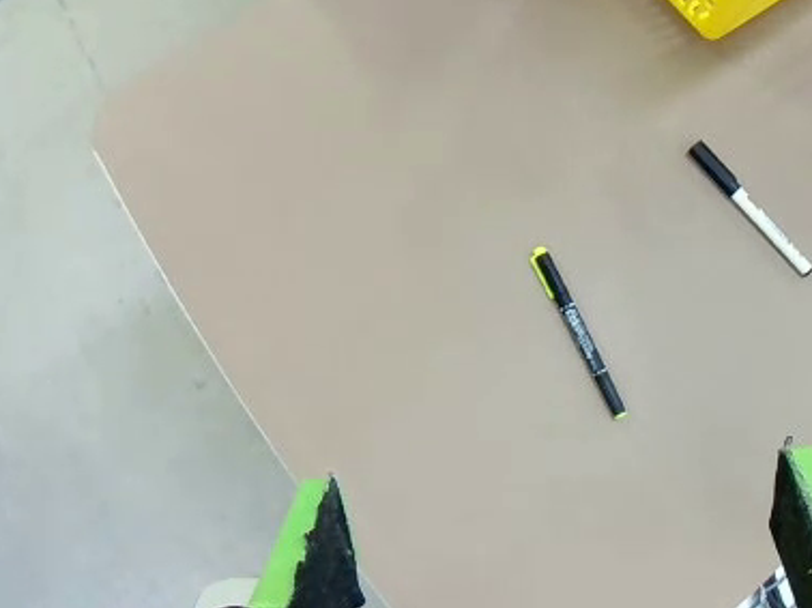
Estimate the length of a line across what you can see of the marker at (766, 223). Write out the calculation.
Real size ≈ 13.7 cm
Endpoints: (693, 145), (810, 271)
Size in the image = √((810 − 693)² + (271 − 145)²) = 172 px
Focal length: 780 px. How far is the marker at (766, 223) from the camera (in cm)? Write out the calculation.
Distance = focal length × real size ÷ size in the image = 780 × 13.7 ÷ 172 = 62.1 cm
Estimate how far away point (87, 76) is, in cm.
150.0
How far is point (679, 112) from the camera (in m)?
0.620
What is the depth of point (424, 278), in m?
0.547
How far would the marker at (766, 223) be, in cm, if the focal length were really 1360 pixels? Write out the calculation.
Distance = focal length × real size ÷ size in the image = 1360 × 13.7 ÷ 172 = 108.3 cm
